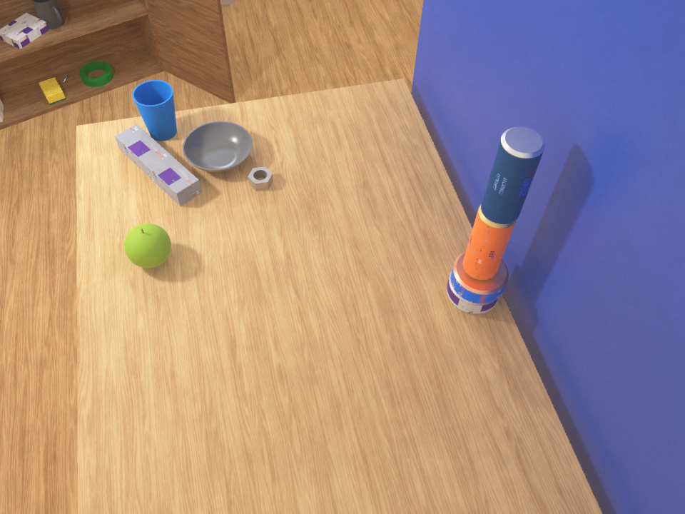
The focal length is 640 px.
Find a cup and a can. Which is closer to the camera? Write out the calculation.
Cup: at (157, 114), depth ≈ 117.3 cm
Can: at (486, 247), depth ≈ 90.9 cm
Compare the depths: 90.9 < 117.3
Closer: can
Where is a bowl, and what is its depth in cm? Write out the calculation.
Position in the image: (217, 146)
Endpoints: (183, 146), (252, 146)
Size in pixels = 252 - 183 = 69 px
Real size ≈ 12.7 cm
Depth = focal length * real size / size in pixels = 640 * 12.7 / 69 = 117.8 cm
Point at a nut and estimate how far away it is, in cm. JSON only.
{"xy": [260, 174], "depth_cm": 117.9}
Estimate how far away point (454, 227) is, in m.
1.127
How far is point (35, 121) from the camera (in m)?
2.190
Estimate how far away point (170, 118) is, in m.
1.202
